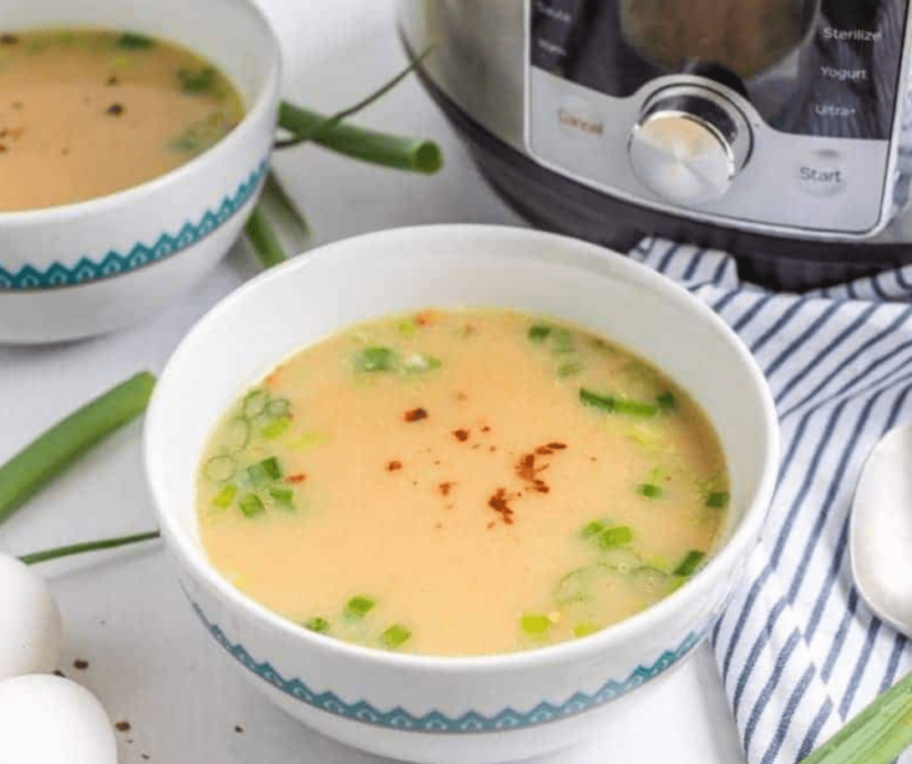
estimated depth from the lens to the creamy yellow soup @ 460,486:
72.8cm
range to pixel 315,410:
75.8cm
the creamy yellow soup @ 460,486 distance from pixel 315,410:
5.2cm
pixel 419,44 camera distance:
85.7cm
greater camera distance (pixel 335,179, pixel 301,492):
pixel 335,179
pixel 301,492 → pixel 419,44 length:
18.3cm
